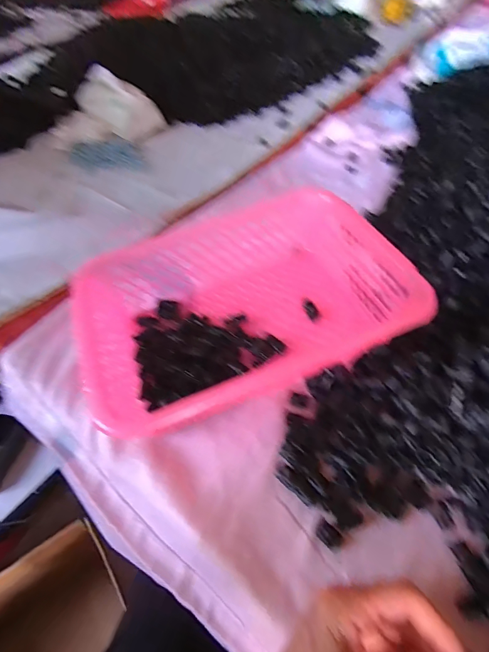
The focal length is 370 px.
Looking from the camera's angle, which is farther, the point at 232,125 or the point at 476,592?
the point at 232,125

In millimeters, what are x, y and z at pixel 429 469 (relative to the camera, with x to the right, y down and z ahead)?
(145, 112, 291)

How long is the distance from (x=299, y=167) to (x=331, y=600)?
58.4 centimetres

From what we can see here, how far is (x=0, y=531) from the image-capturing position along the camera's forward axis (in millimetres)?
616

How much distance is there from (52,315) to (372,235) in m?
0.37

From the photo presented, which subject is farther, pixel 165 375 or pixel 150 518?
pixel 165 375

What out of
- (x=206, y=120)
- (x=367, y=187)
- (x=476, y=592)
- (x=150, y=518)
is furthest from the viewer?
(x=206, y=120)

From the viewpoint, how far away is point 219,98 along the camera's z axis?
708 mm

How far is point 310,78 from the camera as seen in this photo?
0.84 m

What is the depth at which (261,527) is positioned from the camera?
0.29 m

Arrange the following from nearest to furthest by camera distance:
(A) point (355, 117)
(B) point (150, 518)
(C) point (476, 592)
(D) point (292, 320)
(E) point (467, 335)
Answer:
(C) point (476, 592) < (B) point (150, 518) < (E) point (467, 335) < (D) point (292, 320) < (A) point (355, 117)

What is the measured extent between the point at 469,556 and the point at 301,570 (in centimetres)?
11.8

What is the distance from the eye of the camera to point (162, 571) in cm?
28.8

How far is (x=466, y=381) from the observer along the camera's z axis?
29.9 cm

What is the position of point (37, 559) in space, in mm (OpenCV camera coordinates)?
(-331, 375, 595)

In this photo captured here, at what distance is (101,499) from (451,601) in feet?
0.92

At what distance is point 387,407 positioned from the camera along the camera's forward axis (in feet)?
1.03

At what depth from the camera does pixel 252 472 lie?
314 mm

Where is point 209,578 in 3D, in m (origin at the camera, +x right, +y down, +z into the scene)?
(-0.027, 0.189, 0.278)

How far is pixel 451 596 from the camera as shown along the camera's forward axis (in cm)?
24.9

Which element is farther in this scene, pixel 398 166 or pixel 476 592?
pixel 398 166

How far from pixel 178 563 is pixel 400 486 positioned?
184 mm

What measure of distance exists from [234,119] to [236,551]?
29.62 inches
